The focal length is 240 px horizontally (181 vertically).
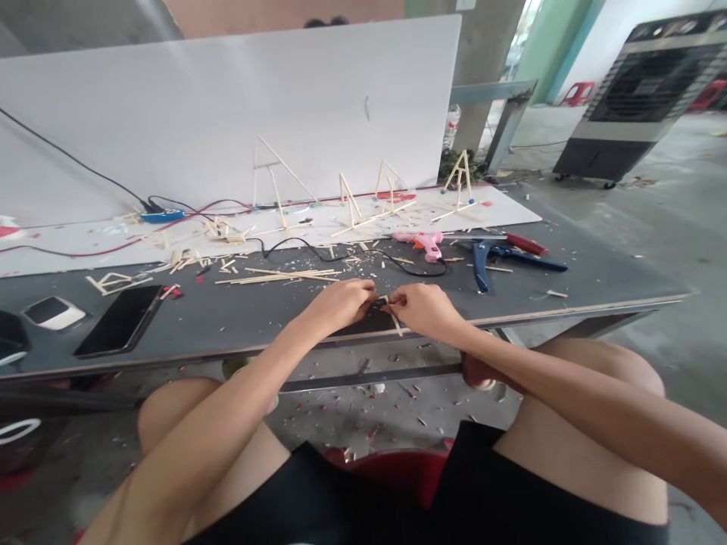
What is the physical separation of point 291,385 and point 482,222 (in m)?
0.821

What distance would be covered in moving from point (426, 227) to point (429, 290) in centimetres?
31.4

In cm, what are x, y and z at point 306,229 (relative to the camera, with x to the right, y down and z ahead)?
(-14.1, -13.9, 59.2)

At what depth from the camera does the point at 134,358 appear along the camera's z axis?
14.24 inches

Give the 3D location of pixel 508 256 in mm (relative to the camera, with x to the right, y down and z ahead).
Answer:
(278, -40, 466)

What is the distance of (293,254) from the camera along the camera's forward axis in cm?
52.9

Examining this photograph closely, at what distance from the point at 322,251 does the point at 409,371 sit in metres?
0.601

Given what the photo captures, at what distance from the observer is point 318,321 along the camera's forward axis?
11.98 inches

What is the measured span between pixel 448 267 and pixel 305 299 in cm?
27.2

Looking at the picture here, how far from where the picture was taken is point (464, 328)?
0.917ft

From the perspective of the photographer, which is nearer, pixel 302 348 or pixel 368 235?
pixel 302 348

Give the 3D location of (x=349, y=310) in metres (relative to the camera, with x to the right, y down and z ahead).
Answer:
(-0.019, 0.066, 0.317)

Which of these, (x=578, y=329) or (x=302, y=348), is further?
(x=578, y=329)

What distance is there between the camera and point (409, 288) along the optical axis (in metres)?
0.324

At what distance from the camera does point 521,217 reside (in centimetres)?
57.2

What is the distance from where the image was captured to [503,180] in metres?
0.730

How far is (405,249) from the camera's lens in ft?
1.677

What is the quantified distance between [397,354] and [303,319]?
0.867 m

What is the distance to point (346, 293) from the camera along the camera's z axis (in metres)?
0.318

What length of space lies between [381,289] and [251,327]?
0.225 meters
